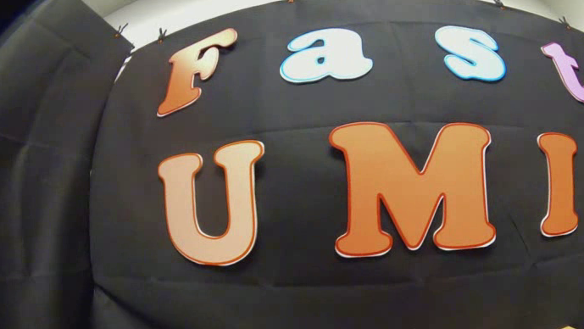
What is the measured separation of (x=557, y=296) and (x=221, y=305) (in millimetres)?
992

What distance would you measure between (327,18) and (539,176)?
0.82 m

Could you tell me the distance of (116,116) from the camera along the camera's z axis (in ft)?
3.03

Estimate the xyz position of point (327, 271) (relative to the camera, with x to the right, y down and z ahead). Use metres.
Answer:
(0.078, 0.278, 0.572)

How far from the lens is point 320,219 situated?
1.960 feet

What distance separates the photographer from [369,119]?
625mm

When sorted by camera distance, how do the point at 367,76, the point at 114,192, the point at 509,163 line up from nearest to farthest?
1. the point at 509,163
2. the point at 367,76
3. the point at 114,192

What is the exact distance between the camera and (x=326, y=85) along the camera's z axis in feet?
2.25

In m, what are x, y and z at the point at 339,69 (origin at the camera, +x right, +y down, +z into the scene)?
(0.116, -0.298, 0.695)

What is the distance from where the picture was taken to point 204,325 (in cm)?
63.1

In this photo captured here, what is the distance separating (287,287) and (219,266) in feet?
0.63

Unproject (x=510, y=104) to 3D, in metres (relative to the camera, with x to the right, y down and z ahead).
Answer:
(0.557, -0.223, 0.536)

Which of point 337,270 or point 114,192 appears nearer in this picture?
point 337,270

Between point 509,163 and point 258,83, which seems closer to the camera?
point 509,163

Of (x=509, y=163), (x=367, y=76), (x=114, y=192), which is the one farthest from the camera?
(x=114, y=192)

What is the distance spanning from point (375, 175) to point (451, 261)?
290 mm

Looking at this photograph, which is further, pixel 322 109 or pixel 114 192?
pixel 114 192

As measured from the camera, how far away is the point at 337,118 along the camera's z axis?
2.116 feet

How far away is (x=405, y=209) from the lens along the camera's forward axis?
54.6 cm

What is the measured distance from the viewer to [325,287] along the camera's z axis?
56.7 centimetres

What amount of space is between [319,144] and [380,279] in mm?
386

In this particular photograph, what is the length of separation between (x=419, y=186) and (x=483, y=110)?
0.30 m

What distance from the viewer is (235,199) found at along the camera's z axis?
660 millimetres
